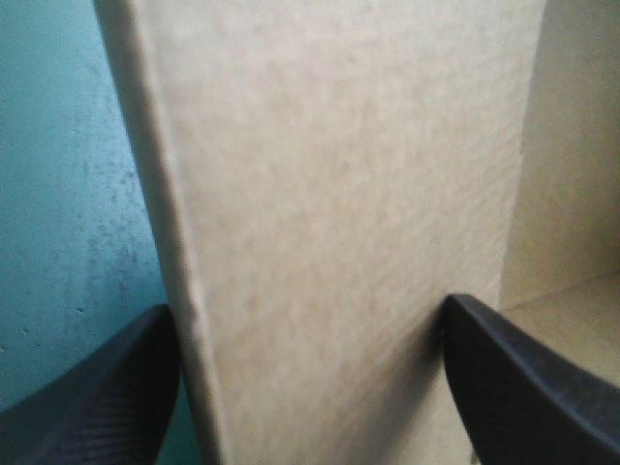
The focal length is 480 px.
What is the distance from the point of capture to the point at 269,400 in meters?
0.083

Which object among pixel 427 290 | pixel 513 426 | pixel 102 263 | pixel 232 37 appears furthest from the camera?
pixel 102 263

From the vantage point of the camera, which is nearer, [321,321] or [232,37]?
[232,37]

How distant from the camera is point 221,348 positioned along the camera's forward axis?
0.072 metres

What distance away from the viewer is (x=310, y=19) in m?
0.069

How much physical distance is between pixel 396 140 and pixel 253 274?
0.124 feet

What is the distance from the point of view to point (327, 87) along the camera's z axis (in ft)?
0.244

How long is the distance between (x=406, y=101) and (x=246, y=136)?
1.44 inches

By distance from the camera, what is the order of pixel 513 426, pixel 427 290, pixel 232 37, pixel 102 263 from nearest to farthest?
1. pixel 232 37
2. pixel 513 426
3. pixel 427 290
4. pixel 102 263

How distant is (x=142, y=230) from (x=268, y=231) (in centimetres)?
27.2

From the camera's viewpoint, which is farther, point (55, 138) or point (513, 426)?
point (55, 138)

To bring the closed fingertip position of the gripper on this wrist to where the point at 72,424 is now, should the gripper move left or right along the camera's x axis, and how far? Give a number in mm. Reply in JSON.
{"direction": "left", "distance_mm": 35}

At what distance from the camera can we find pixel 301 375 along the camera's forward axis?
8.7 centimetres

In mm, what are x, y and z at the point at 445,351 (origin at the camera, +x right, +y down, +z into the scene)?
(34, 35, 120)

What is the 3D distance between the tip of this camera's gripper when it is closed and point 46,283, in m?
0.235

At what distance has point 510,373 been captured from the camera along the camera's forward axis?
8.6 centimetres

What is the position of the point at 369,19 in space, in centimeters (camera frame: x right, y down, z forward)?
(1.0, -3.0, 7.7)

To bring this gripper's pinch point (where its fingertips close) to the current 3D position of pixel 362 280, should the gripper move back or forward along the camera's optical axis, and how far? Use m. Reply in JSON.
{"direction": "back", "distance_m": 0.027}

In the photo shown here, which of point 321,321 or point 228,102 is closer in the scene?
point 228,102

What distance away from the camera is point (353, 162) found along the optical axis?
0.271 feet

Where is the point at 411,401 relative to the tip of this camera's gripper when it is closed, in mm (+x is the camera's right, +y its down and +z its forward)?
(25, 17, 1)

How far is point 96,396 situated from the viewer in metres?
0.078

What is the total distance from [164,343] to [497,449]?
0.236 ft

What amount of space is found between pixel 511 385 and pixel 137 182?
29.6 centimetres

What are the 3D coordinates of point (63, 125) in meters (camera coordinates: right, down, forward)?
(-0.165, -0.056, 0.328)

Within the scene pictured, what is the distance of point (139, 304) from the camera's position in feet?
1.011

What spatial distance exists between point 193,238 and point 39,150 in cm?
30.1
